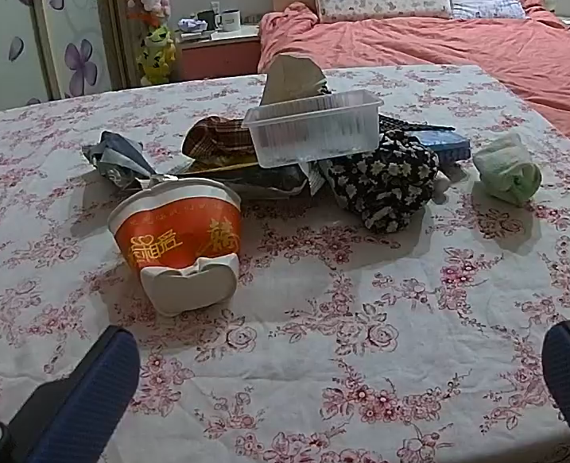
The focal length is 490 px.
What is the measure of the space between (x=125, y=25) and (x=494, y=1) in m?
1.879

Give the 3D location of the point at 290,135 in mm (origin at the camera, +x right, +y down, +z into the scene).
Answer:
(3, -61, 309)

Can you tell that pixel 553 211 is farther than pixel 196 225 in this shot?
Yes

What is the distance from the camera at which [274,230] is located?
343 millimetres

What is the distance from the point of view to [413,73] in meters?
0.623

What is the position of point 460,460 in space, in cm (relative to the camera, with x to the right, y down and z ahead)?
(7.3, 10.0, 18.6)

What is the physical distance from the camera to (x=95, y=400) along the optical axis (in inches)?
3.72

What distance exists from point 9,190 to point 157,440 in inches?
13.49

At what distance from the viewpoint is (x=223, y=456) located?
0.657 ft

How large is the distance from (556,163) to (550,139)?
0.058 metres

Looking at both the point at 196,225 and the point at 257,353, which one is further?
the point at 196,225

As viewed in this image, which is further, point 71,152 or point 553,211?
point 71,152

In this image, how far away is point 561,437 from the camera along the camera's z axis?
0.183 metres

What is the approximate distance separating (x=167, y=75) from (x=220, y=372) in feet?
7.769

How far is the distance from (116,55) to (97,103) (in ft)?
6.509

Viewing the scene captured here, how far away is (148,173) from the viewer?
388 millimetres

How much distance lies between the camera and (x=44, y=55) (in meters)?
1.657

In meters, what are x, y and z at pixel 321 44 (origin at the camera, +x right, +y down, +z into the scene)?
(0.131, -0.720, 1.795)

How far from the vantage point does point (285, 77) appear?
17.75 inches

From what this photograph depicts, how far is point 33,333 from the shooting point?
27.1 cm

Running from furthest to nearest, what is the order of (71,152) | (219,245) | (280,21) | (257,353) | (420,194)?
(280,21) → (71,152) → (420,194) → (219,245) → (257,353)

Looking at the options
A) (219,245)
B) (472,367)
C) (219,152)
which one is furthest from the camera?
(219,152)

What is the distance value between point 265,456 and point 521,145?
28.8 centimetres
